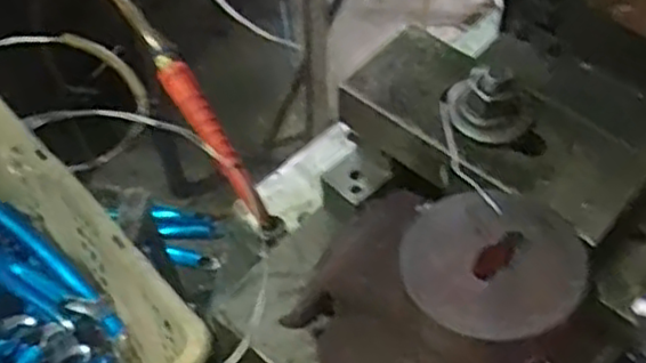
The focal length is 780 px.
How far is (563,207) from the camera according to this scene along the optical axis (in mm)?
481

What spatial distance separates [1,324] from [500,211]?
0.424 meters

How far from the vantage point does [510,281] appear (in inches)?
17.00

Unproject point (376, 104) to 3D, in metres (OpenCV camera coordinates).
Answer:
(0.036, -0.052, 0.531)

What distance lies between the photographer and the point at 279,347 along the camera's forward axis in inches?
22.02

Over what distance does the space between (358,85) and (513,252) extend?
160 mm

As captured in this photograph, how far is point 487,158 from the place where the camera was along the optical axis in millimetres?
503

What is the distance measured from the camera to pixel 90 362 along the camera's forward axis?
63.1 cm

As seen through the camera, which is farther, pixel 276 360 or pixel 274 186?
pixel 274 186

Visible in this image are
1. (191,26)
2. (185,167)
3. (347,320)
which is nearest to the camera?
(347,320)

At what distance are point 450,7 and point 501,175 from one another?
4.727ft

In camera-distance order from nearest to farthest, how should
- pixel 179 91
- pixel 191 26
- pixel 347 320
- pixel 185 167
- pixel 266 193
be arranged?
pixel 347 320, pixel 179 91, pixel 266 193, pixel 185 167, pixel 191 26

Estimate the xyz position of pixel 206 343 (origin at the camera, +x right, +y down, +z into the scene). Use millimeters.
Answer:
(-78, 107, 518)

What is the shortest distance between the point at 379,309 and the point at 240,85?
4.501 ft

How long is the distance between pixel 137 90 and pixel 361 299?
301 mm

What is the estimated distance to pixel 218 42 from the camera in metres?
1.853

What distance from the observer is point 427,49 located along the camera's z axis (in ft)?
1.822

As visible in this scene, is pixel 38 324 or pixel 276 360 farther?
pixel 38 324

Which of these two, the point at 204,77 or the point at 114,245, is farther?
the point at 204,77

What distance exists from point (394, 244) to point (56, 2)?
60.5 centimetres

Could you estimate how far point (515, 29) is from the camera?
2.594 feet

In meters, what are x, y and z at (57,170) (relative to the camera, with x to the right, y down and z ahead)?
(-0.209, -0.009, 0.613)

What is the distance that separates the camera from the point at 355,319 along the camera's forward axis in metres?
0.490
